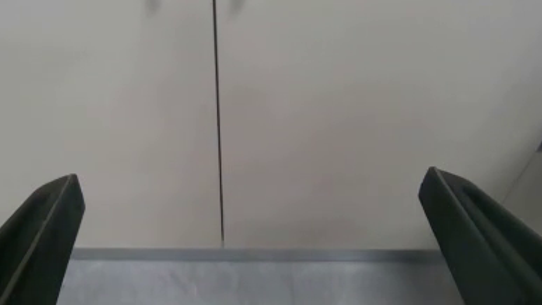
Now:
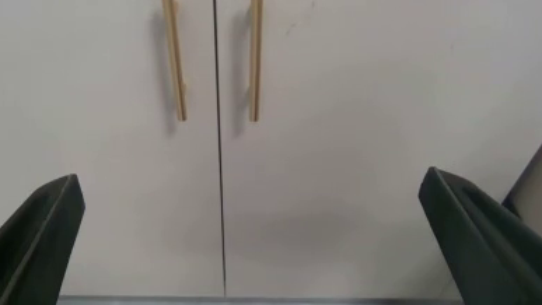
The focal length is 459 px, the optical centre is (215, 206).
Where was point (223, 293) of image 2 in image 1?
[221, 244]
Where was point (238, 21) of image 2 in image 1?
out of view
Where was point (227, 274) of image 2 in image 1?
[225, 218]
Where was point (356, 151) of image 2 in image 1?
[384, 34]
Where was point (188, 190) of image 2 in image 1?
[176, 96]
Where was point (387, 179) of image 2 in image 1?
[420, 78]
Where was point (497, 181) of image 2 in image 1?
out of view
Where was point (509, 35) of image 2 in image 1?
out of view
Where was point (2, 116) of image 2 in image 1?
out of view
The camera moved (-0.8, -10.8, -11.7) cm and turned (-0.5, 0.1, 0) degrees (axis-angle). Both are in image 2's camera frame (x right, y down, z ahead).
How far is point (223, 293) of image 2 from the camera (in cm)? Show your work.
In image 1: (221, 244)
Lens distortion: small
Corrected for the turn = (221, 244) rotated by (0.5, -0.1, 0) degrees = (220, 240)
Parallax in y = 240 - 293 = -53 px
Pixels from centre = 240 - 206 = 34 px
Depth = (focal length · move down - pixels from centre · move ahead) / parallax = (459 · (-10.8) - 34 · (-11.7)) / (-53) = (-4957.2 - (-397.8)) / (-53) = -4559.4 / (-53) = 86.0 cm
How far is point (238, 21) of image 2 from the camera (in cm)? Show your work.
In image 1: out of view, so can't triangulate
Estimated depth ≈ 44.4 cm
